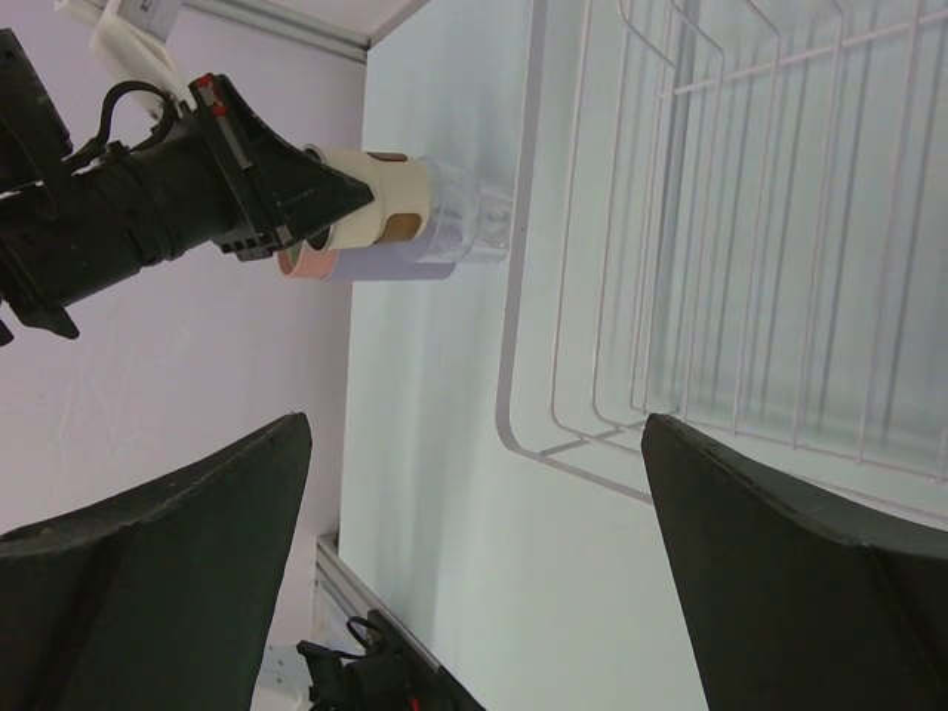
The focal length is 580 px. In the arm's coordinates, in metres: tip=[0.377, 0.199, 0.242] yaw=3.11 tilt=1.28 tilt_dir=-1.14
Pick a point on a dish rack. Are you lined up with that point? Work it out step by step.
Dish rack: pixel (729, 255)
Going straight down, the gripper lands at: (863, 428)
Gap right in the picture ≈ -0.062 m
Gap up in the picture ≈ 0.100 m
Picture right, in the arm's axes = (cos(yaw), sin(yaw)) = (cos(3.11), sin(3.11)) = (-1.000, 0.032)
Picture up, in the arm's axes = (-sin(yaw), cos(yaw)) = (-0.032, -1.000)
Move = gap right · picture right + gap up · picture up = -0.062 · (-1.000, 0.032) + 0.100 · (-0.032, -1.000) = (0.059, -0.102) m
Target = tip + move = (0.377, 0.199) + (0.059, -0.102) = (0.436, 0.097) m
Length of the move = √(0.059² + (-0.102)²) = 0.118 m
Lined up (within 0.02 m)? 0.118 ≥ 0.02, so no
